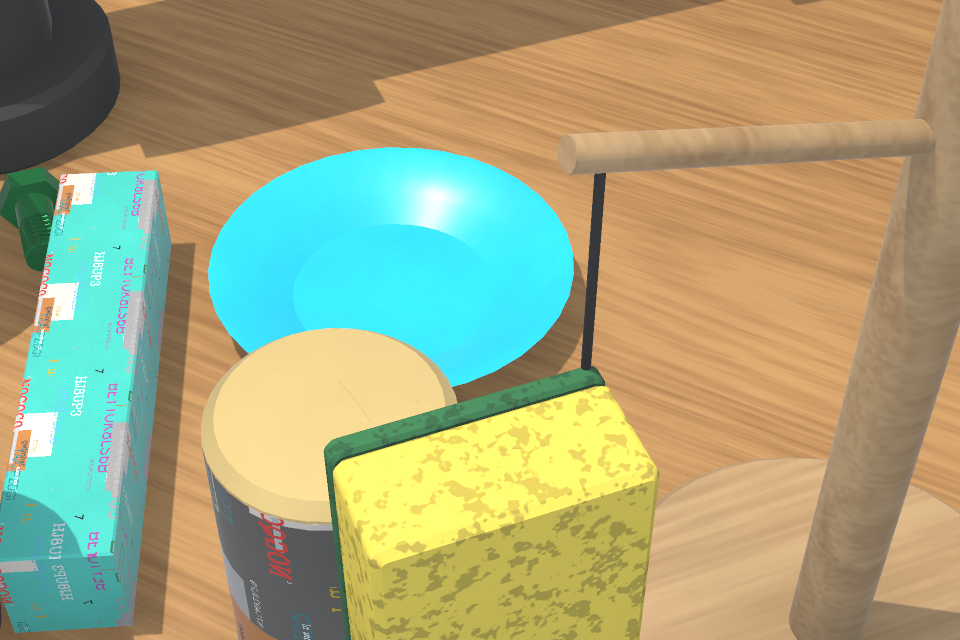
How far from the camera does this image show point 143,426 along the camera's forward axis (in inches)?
21.97

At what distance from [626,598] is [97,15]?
1.479 ft

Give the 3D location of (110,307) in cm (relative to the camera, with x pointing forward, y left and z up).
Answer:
(56.7, 13.6, 0.5)

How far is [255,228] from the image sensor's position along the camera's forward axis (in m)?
0.636

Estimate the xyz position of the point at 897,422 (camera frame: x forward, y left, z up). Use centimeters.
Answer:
(41.4, -11.2, -2.8)

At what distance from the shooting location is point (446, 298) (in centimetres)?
62.4

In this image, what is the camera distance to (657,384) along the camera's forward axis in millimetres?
596

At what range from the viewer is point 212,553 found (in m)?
0.538

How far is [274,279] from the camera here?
62.6 centimetres

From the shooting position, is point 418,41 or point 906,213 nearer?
point 906,213

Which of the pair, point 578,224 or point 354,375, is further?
point 578,224

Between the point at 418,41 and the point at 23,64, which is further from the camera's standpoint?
the point at 418,41

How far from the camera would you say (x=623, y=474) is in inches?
13.49

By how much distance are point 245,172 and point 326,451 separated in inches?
14.05

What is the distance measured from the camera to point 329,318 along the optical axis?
0.616 m

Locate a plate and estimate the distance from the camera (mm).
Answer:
[396,258], 641 mm

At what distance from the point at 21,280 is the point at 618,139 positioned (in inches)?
15.23

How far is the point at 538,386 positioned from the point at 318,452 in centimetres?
9.1
